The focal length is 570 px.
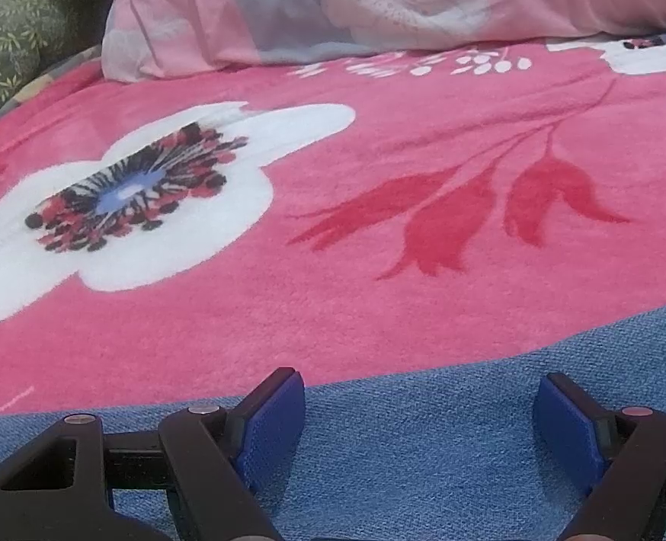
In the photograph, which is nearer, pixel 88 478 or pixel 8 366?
pixel 88 478

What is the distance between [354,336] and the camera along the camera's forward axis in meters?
0.194

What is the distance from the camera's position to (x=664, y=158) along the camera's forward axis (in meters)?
0.247

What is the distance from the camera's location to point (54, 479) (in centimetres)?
8.2

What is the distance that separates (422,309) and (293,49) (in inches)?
14.02

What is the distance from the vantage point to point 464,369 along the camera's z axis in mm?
152

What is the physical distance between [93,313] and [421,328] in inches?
5.57

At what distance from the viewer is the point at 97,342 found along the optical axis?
217 millimetres

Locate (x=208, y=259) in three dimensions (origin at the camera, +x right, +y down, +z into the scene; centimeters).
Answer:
(-5.6, -0.5, 25.2)

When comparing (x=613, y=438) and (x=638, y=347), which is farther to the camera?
(x=638, y=347)

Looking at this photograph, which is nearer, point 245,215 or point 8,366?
point 8,366

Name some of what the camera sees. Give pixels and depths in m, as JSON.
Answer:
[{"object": "pink flowered bed", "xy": [495, 147], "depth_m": 0.286}]

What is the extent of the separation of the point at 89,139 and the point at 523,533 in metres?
0.419

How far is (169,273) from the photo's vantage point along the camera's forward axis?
249mm

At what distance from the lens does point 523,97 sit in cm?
33.1

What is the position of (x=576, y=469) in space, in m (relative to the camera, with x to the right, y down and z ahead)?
(0.047, 0.040, 0.100)

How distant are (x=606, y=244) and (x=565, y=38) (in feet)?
0.991

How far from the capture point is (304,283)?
224mm
